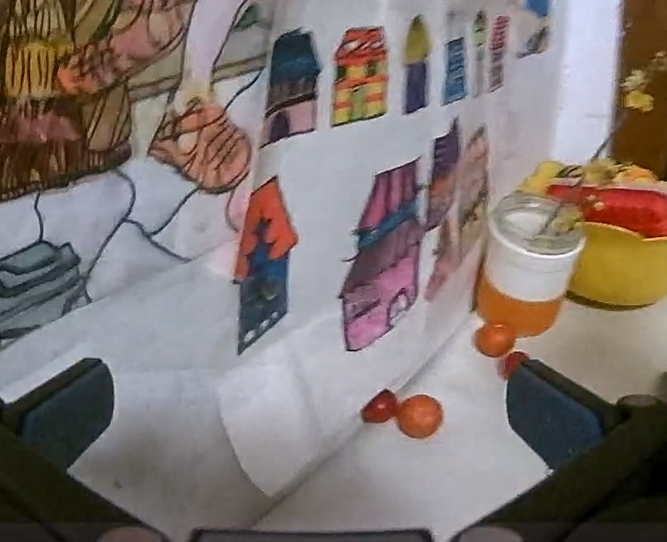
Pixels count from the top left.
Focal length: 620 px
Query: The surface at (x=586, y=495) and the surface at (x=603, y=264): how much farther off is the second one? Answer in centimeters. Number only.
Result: 46.7
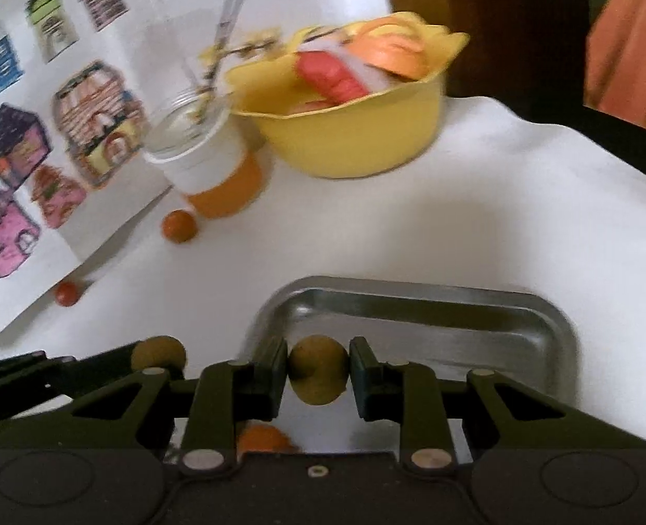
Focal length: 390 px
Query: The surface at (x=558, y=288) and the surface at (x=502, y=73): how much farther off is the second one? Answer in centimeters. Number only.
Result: 21.8
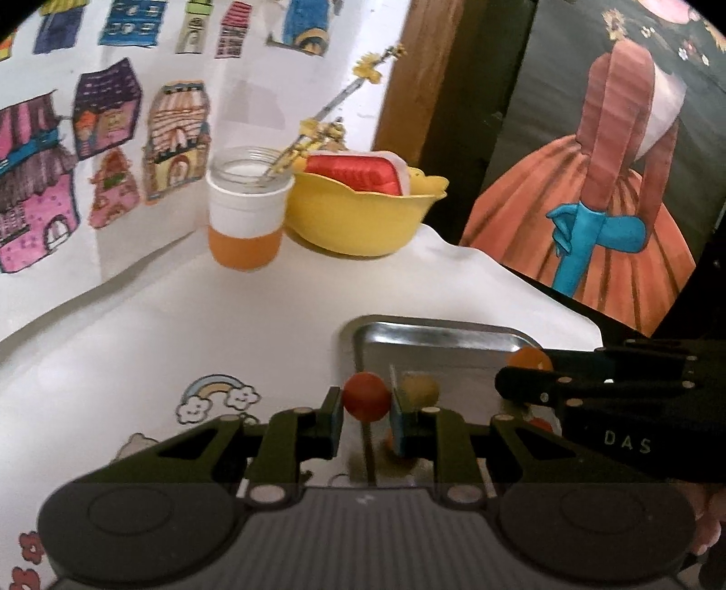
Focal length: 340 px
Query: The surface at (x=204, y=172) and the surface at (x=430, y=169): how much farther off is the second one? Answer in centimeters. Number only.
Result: 30.5
